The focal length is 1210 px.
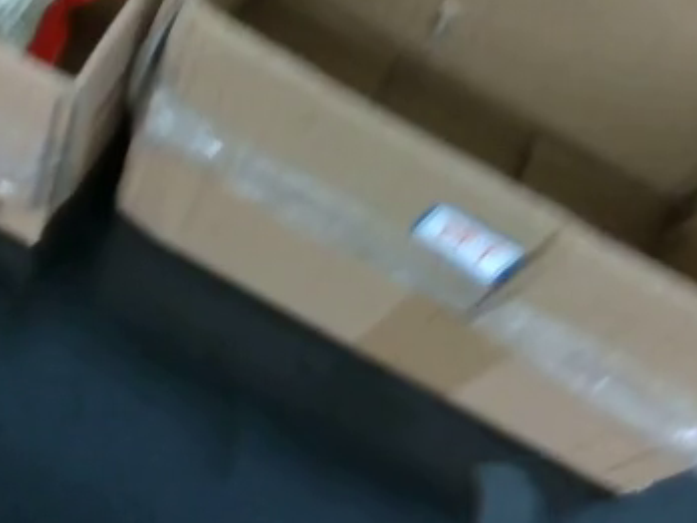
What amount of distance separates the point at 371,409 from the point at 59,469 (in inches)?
5.93

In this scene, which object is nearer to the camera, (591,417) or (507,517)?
(507,517)

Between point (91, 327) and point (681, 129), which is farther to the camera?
point (681, 129)

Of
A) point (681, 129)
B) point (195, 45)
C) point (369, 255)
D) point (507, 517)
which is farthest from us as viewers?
point (681, 129)

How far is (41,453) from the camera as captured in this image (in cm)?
52.5

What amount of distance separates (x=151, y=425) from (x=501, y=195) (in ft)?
0.689

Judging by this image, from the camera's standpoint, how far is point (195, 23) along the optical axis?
1.365ft

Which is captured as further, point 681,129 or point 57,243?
point 681,129

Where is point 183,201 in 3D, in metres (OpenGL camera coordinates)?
(-0.072, 0.026, -0.530)

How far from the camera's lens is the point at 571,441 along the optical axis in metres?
0.579

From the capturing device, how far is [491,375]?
0.553 meters

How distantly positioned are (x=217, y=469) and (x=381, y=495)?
7.9cm

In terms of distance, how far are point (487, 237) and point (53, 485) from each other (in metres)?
0.219

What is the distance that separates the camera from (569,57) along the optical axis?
64.0cm

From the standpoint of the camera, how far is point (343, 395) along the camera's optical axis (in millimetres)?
585

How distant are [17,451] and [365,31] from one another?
0.977 feet

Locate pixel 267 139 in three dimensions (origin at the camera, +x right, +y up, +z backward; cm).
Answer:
(-3.1, 4.6, -45.7)

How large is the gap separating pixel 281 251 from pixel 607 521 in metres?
0.219

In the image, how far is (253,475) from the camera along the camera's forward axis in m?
0.554

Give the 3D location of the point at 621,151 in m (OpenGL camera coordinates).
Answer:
(0.153, 0.062, -0.687)

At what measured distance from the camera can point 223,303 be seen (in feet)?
1.906

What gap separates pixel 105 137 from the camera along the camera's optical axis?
53.1 centimetres

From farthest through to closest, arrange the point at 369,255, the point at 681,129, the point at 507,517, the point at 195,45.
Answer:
the point at 681,129
the point at 369,255
the point at 195,45
the point at 507,517
